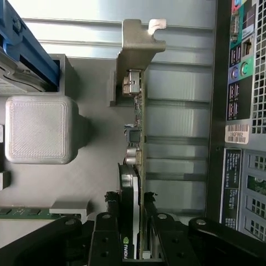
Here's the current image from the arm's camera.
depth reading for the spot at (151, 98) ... 9.4 inches
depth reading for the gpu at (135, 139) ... 6.0 inches
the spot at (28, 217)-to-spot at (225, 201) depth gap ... 1.3 inches
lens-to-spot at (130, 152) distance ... 6.1 inches
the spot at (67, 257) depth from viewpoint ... 3.7 inches
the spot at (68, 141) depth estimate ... 3.5 inches
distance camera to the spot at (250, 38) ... 7.7 inches
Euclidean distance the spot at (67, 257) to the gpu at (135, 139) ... 3.3 inches
